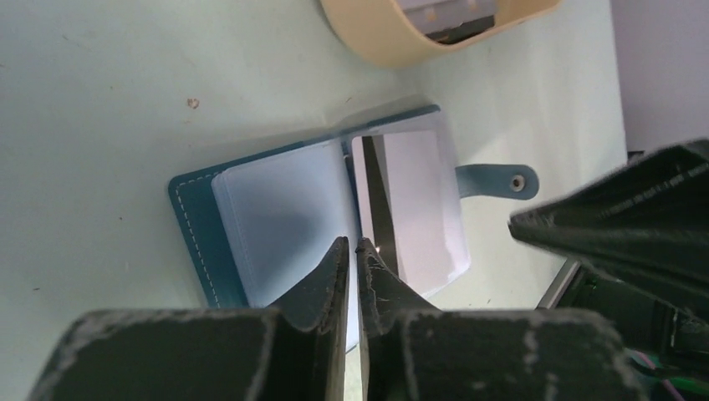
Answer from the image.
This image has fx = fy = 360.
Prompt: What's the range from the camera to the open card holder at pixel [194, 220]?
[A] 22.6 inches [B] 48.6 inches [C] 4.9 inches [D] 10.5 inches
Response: [C]

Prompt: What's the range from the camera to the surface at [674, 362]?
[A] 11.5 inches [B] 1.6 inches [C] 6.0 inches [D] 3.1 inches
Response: [A]

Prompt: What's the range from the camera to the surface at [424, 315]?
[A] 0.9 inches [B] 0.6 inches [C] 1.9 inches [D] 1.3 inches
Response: [D]

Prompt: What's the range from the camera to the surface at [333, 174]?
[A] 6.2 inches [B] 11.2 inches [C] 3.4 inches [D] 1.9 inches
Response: [A]

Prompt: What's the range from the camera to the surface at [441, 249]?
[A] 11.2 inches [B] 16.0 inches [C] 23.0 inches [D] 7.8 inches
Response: [D]

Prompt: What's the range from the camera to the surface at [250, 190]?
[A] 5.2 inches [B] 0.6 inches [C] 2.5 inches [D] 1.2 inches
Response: [A]

